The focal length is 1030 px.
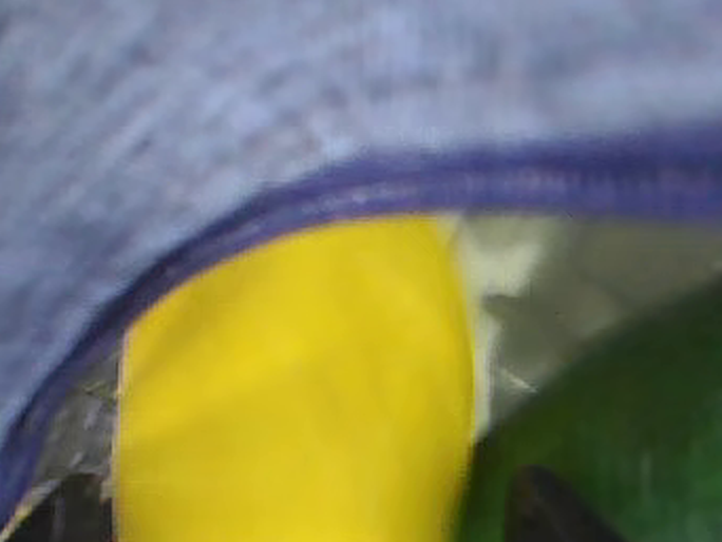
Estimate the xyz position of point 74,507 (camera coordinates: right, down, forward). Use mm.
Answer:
(-29, 24, 103)

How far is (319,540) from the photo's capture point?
11.5 cm

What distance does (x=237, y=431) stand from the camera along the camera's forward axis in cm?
11.6

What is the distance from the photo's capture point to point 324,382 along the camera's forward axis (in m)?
0.12

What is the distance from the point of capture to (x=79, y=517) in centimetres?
10.2

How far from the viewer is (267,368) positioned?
117 mm

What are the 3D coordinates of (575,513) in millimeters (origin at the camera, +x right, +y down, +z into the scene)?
(21, 24, 104)

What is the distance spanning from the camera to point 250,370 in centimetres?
11.7

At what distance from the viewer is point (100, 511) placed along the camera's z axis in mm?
111

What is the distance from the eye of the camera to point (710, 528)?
112mm

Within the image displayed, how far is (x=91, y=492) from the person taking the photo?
0.357 feet
